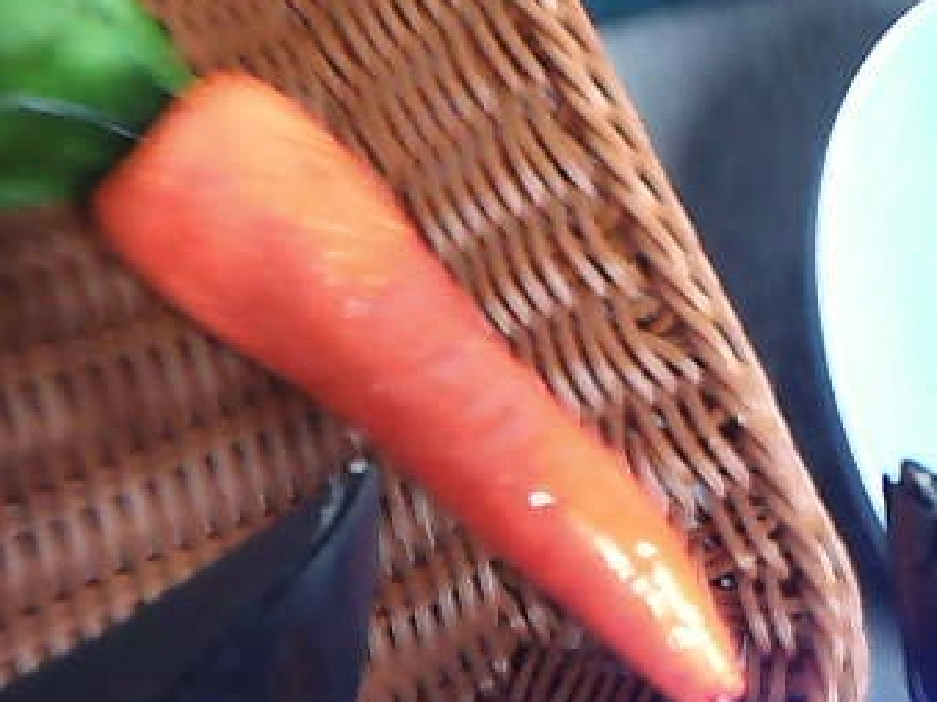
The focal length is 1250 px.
For the fingertips to be even with the wicker basket near (648, 280), the arm must advance 12 cm.
Right now, the carrot near (396, 352) is 10 cm from the gripper tips.
